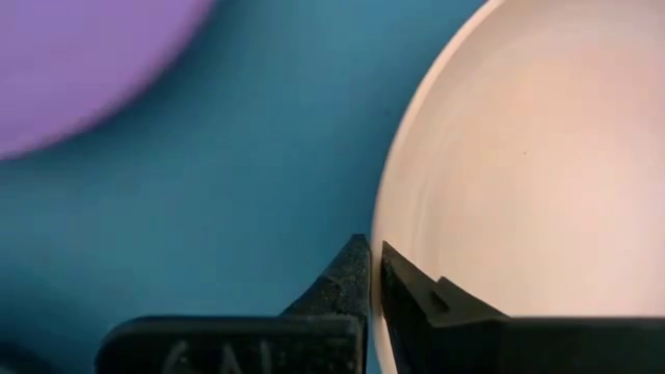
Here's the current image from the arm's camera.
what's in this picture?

a black gripper has its two fingers at the rim of a pale pink, round plate-like dish on a blue surface, with part of a purple round item in the top left corner.

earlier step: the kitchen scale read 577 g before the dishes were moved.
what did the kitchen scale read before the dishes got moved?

577 g

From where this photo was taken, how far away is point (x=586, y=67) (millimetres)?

137

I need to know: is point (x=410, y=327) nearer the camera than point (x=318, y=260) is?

Yes.

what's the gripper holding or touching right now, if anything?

the rim of the pale pink dish

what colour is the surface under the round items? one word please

blue

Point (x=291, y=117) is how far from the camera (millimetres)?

134

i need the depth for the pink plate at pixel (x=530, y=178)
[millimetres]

139

